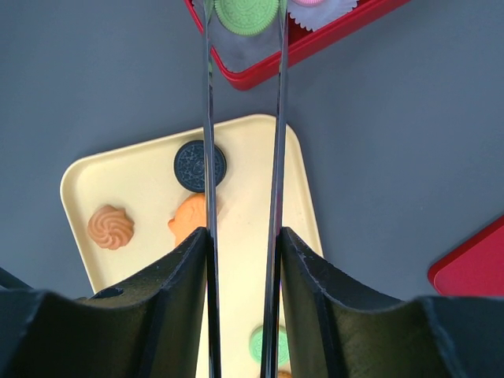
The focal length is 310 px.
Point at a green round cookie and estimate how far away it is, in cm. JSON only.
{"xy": [246, 17], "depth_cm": 15.6}
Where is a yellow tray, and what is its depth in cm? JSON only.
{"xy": [131, 177], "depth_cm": 28.3}
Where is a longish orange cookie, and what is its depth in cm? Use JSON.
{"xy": [190, 216], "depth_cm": 27.1}
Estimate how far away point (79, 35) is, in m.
0.264
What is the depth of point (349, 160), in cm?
27.5
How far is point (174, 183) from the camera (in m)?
0.282
